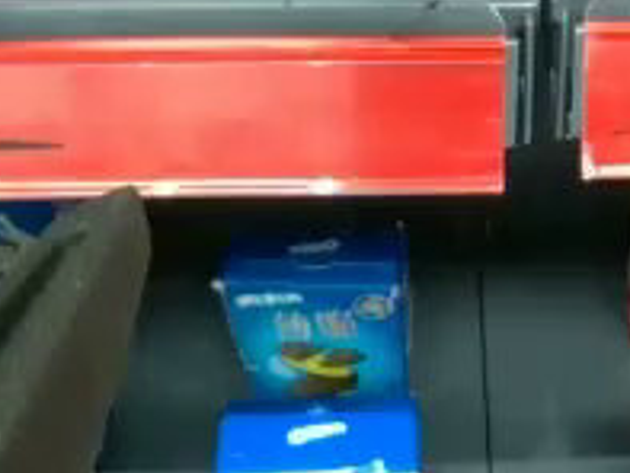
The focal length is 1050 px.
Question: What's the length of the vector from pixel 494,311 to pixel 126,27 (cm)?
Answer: ~44.2 centimetres.

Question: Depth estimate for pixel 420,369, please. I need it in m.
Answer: ~0.652 metres.

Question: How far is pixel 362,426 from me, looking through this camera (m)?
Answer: ~0.490 metres.

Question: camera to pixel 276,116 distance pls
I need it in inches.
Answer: ~10.5 inches.

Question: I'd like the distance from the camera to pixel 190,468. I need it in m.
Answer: ~0.620 metres.

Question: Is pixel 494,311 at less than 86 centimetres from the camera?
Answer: Yes.

